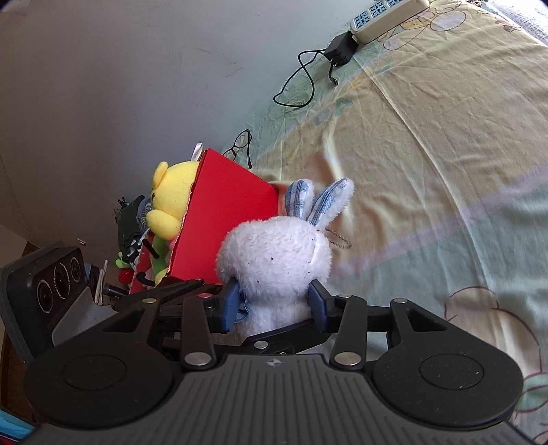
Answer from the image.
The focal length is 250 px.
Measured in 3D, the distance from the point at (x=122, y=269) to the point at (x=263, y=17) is 1.350 meters.
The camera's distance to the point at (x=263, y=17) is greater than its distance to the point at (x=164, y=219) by 0.206 meters.
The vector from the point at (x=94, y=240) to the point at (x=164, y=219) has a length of 1.708 meters.
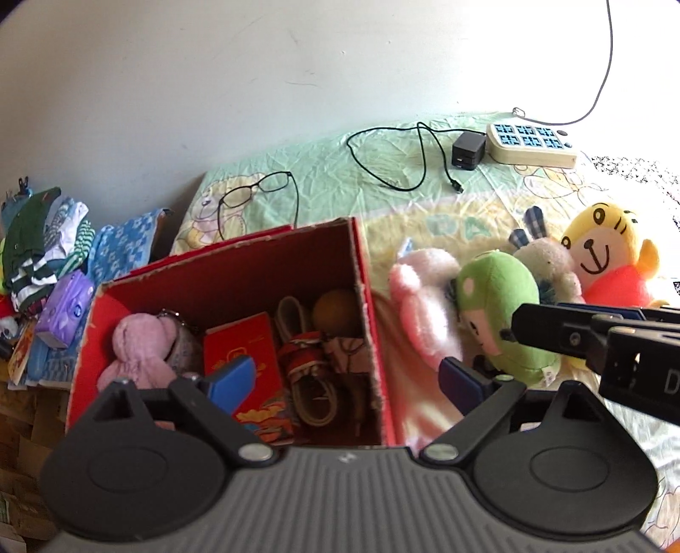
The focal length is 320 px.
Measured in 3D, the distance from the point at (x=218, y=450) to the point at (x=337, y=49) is 0.603 meters.
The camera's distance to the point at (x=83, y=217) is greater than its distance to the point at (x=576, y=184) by 0.164 meters.
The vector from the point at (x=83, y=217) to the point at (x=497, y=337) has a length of 0.882 meters.
